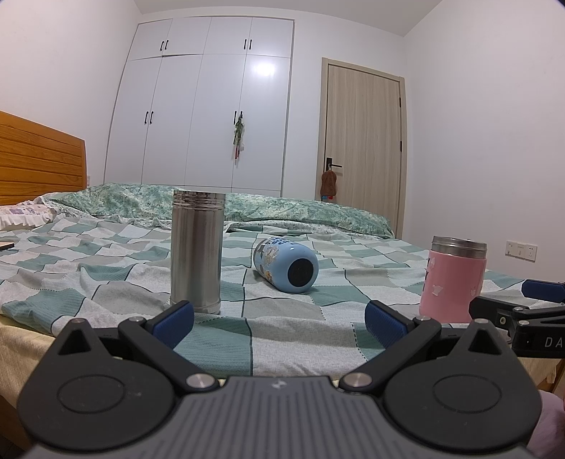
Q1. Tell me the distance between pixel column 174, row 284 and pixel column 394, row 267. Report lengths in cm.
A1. 52.2 centimeters

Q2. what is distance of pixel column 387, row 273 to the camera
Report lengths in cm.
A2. 54.4 centimeters

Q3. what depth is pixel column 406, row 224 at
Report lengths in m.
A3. 2.462 meters

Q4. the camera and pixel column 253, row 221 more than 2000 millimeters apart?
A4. no

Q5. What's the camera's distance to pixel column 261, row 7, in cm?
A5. 214.1 centimeters

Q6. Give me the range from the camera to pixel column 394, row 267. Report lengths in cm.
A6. 62.2 centimeters

